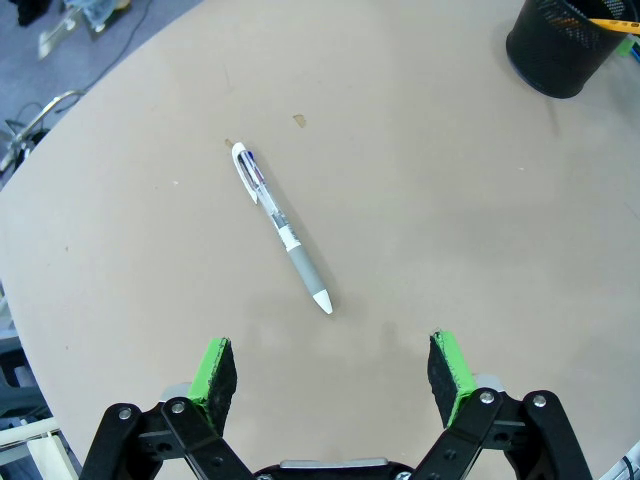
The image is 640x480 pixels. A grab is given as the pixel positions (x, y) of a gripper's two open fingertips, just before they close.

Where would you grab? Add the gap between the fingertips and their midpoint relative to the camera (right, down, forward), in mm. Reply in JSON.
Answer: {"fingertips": [[262, 234], [301, 211]], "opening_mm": 32, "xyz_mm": [-26, -16, 255]}

